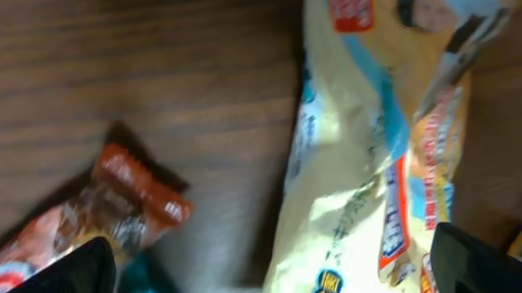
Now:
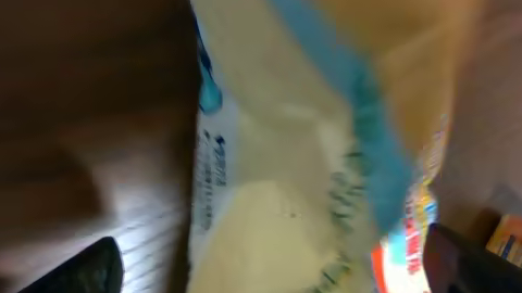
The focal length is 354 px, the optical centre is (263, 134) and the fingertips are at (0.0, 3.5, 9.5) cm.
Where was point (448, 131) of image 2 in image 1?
[462, 140]
